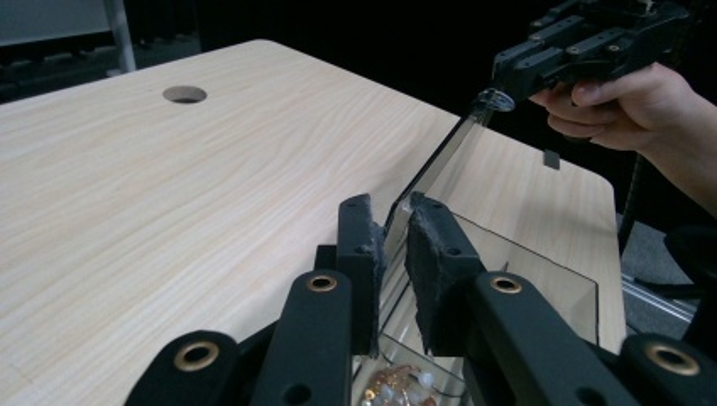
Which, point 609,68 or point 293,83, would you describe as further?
point 293,83

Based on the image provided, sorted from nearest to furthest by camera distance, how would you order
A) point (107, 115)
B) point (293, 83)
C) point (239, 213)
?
1. point (239, 213)
2. point (107, 115)
3. point (293, 83)

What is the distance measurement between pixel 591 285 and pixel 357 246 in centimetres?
26.4

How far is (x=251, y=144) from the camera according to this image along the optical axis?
39.6 cm

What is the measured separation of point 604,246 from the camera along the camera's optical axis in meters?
0.387

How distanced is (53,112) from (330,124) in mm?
291

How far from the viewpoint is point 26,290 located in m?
0.230

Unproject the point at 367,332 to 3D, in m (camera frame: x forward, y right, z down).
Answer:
(0.079, 0.002, 0.028)

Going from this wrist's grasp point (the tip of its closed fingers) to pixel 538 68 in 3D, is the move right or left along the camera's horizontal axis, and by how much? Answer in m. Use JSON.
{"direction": "right", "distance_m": 0.101}

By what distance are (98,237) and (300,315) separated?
27.7 cm

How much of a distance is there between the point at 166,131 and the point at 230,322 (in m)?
0.242

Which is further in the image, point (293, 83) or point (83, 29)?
point (83, 29)

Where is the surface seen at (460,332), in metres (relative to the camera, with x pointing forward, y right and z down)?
(0.078, 0.022, 0.027)

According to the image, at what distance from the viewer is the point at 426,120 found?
526 mm

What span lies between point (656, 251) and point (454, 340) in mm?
1916

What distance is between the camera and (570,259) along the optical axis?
1.178 ft

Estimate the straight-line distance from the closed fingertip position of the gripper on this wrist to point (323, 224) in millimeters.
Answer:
217

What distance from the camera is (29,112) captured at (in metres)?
0.363

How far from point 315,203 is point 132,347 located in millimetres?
180

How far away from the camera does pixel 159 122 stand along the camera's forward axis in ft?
1.293

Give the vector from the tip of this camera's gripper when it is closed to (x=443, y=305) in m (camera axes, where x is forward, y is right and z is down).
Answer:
(-0.037, 0.008, 0.014)

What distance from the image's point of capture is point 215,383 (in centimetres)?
5.0

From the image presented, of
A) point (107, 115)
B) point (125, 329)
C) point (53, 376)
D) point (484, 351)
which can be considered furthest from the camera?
point (107, 115)

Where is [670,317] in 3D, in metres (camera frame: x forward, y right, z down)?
(1.274, 1.091, 0.398)

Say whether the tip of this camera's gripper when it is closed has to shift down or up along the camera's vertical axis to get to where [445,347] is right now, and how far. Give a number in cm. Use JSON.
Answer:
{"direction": "down", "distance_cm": 2.4}

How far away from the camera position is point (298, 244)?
0.303m
